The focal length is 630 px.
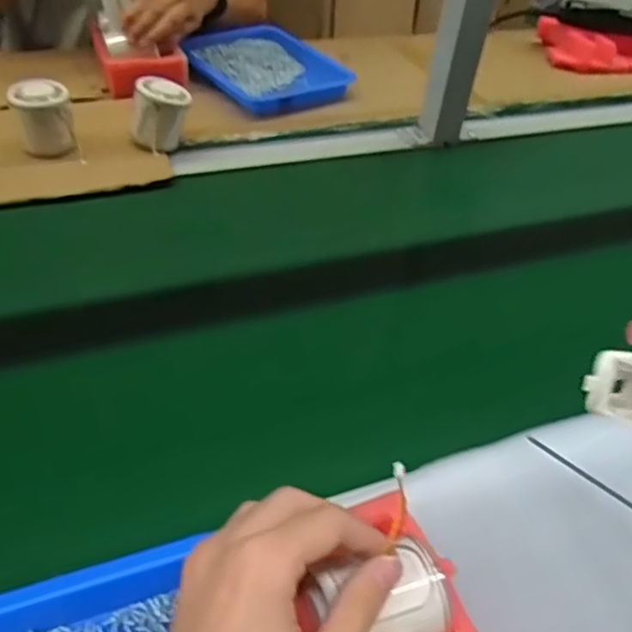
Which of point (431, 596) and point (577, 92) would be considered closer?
point (431, 596)

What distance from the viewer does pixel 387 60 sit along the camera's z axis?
35.97 inches

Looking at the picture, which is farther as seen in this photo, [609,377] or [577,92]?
[577,92]

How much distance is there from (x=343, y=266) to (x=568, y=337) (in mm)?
259

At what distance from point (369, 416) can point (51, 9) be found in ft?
2.41

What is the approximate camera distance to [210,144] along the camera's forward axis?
715 mm

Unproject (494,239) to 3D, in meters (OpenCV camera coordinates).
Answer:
(0.197, -0.085, 0.700)

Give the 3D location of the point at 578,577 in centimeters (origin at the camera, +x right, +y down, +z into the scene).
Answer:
(15.7, 15.7, 38.0)

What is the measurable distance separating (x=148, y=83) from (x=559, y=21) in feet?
2.22

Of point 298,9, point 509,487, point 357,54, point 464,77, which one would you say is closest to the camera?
point 509,487

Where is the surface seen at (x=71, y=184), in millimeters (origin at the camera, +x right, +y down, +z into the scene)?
(-234, -126, 607)

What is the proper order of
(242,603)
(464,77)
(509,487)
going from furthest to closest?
(464,77) → (509,487) → (242,603)

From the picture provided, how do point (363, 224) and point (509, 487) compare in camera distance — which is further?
point (363, 224)

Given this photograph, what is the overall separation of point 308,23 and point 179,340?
155.2cm

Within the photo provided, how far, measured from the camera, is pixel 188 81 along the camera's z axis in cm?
77.5

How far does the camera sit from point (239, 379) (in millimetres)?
704

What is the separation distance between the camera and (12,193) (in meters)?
0.59

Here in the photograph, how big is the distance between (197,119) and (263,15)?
1.108 ft

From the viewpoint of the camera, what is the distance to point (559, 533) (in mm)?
390

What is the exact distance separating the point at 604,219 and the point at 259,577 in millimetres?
561

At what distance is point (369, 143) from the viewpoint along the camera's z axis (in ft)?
2.45

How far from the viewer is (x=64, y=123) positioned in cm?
63.1

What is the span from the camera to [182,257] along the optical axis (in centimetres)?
68.6
